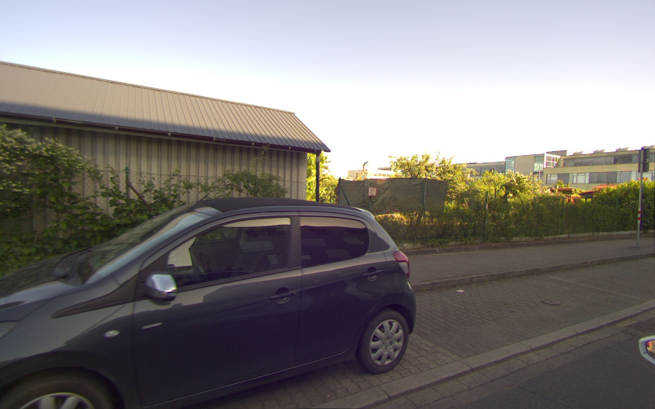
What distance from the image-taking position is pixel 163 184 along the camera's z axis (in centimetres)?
569

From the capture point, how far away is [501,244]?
976 centimetres

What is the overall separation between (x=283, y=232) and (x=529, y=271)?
6.45 metres

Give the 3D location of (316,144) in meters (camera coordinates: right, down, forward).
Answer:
(-0.30, -1.34, 7.42)

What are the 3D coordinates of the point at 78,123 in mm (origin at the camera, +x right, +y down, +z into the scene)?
(-3902, -1241, 5209)

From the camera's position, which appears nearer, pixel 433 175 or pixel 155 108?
pixel 155 108

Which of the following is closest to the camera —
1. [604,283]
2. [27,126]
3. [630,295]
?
[27,126]

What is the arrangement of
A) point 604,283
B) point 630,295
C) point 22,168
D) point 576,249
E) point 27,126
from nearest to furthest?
point 22,168 → point 27,126 → point 630,295 → point 604,283 → point 576,249

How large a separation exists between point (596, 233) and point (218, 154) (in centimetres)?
1441

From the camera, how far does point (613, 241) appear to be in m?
11.9

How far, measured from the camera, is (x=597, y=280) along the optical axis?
264 inches

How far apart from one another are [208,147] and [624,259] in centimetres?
1102

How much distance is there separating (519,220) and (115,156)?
35.7 ft

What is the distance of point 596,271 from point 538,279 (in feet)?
6.74

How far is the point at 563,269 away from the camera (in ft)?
25.1

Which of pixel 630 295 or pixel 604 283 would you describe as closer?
pixel 630 295

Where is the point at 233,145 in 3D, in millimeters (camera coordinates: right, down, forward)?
(-1972, -1211, 6869)

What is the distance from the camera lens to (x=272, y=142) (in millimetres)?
6734

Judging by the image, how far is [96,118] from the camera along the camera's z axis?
5.38m

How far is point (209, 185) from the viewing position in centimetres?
656

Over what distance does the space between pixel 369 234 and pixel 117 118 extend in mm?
4932

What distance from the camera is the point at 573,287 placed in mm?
6118
